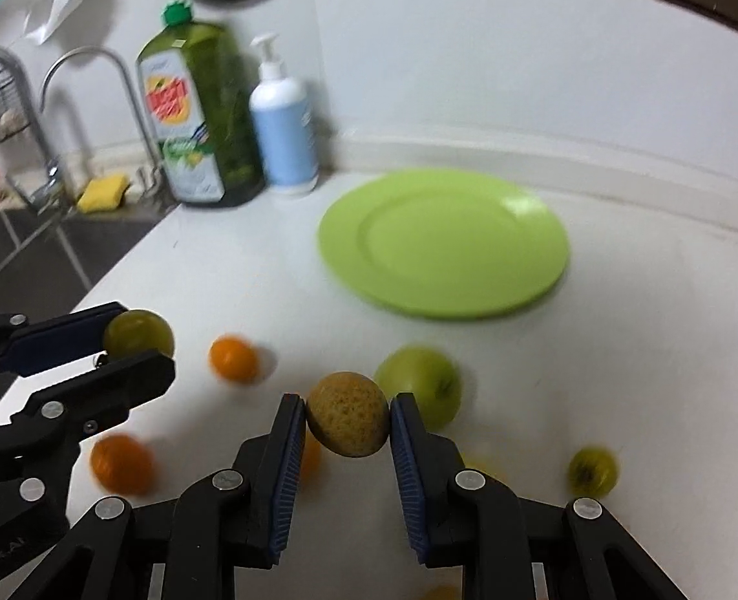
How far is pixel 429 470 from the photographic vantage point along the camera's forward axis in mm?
83

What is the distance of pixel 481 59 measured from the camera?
1.184 ft

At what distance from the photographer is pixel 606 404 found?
0.726 ft

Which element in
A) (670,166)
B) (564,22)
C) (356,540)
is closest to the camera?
(356,540)

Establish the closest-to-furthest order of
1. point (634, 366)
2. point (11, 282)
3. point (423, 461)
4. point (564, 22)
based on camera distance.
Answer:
point (423, 461), point (634, 366), point (564, 22), point (11, 282)

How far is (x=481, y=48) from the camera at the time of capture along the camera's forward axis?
352 mm

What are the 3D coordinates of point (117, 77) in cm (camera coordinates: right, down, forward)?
(-39.8, -35.9, 47.0)

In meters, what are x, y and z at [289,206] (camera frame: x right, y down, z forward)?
(-0.088, -0.104, 0.431)

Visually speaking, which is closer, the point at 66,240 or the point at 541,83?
the point at 541,83

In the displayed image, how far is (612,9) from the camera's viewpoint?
0.883 feet

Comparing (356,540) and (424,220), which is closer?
(356,540)

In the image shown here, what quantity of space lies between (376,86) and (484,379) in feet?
1.147

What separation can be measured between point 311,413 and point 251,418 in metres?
0.138

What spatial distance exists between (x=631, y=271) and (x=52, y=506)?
409 millimetres

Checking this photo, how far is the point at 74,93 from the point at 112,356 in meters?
0.704

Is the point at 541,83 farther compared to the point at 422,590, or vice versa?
the point at 541,83

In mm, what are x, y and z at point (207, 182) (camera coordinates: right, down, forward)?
(-183, -134, 412)

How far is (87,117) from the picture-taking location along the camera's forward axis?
0.539m

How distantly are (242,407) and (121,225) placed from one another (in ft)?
1.425

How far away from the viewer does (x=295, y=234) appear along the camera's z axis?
38.8 centimetres

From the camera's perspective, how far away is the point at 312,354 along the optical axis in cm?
27.4

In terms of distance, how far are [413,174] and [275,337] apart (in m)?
0.242

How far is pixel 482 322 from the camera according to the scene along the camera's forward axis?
0.284 metres
